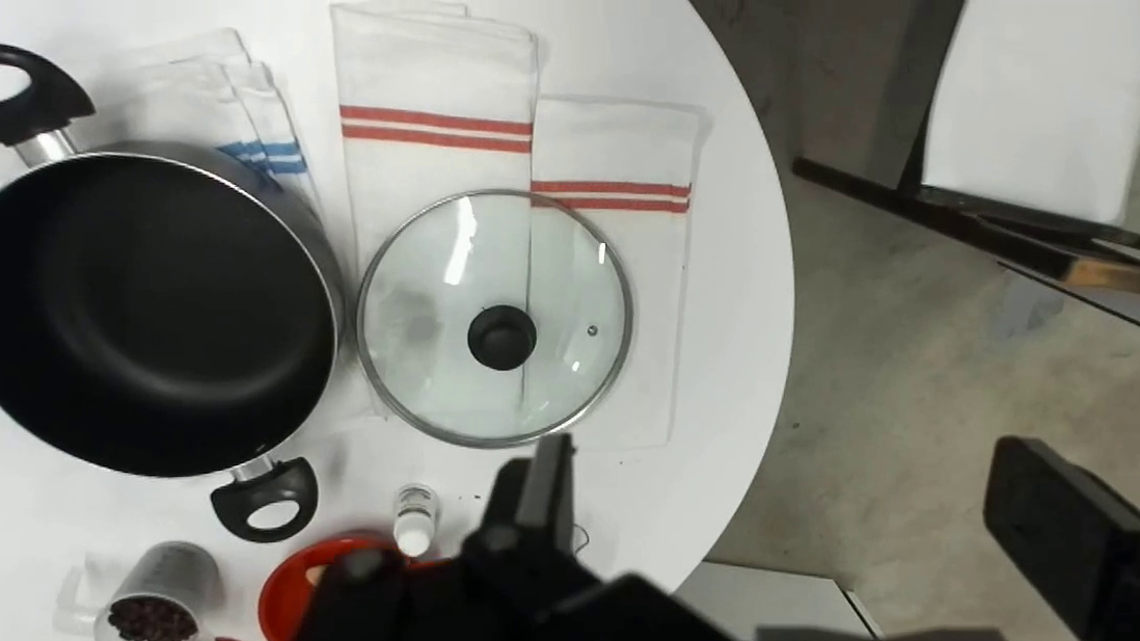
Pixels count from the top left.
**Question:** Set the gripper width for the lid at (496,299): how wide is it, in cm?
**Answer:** Approx. 24.2 cm.

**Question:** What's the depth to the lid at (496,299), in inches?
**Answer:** Approx. 26.7 in.

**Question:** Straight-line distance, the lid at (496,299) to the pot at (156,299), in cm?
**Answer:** Approx. 27.4 cm.

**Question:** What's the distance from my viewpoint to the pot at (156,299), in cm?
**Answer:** Approx. 62.4 cm.

